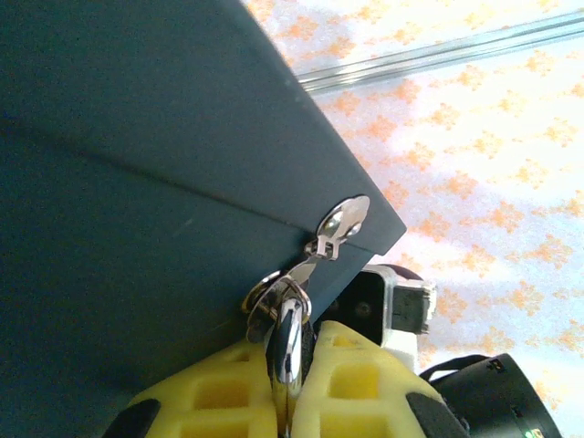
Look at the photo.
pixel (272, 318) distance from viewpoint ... 85 millimeters
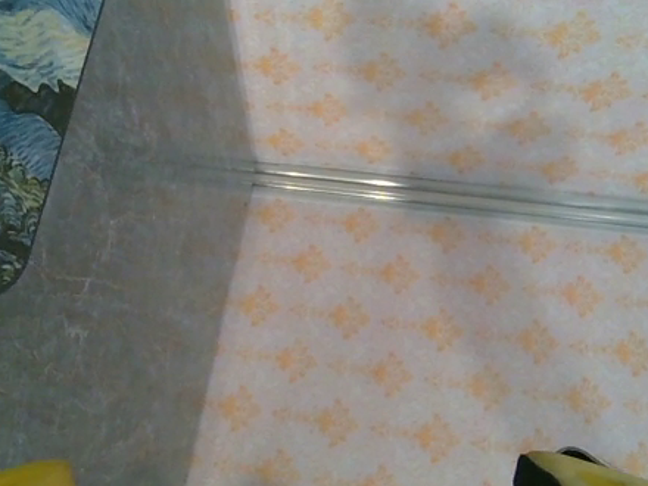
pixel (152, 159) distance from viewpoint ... 428 millimeters
